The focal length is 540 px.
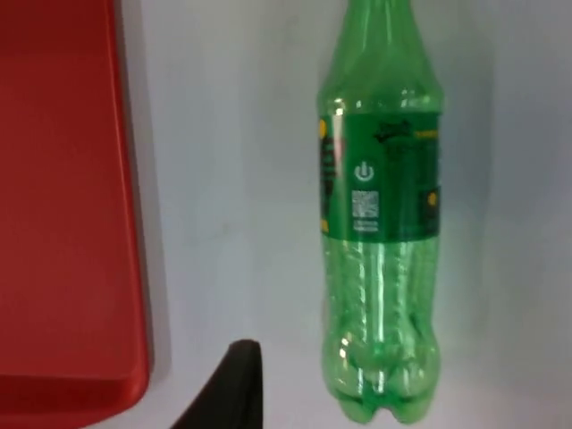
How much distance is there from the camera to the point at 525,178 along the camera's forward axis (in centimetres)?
30.0

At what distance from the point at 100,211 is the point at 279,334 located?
0.137 metres

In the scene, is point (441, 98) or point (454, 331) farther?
point (454, 331)

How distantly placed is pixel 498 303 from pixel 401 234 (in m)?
0.095

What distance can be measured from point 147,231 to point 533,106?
0.772 ft

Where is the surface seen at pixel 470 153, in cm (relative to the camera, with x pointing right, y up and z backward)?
(10.3, 4.3, -30.3)

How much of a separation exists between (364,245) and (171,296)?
14.6 cm

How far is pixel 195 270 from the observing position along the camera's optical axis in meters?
0.344

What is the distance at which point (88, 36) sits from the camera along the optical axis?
0.330 metres

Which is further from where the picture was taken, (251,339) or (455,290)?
(251,339)

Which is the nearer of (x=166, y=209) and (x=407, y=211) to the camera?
(x=407, y=211)

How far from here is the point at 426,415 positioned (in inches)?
13.08

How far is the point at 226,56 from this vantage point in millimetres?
320

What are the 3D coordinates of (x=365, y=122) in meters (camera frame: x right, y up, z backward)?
(0.037, 0.050, -0.252)

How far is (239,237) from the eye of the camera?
13.19 inches

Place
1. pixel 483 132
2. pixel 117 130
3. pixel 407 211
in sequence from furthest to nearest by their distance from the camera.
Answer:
pixel 117 130 > pixel 483 132 > pixel 407 211

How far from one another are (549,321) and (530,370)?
0.031m

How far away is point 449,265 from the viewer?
315 mm

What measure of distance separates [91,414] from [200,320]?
9.6cm

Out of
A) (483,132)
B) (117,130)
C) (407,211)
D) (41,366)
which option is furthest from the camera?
(41,366)

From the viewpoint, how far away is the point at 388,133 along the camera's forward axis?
0.251 metres

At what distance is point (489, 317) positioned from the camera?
1.035ft

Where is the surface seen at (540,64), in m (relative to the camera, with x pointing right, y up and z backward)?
(0.135, 0.088, -0.291)
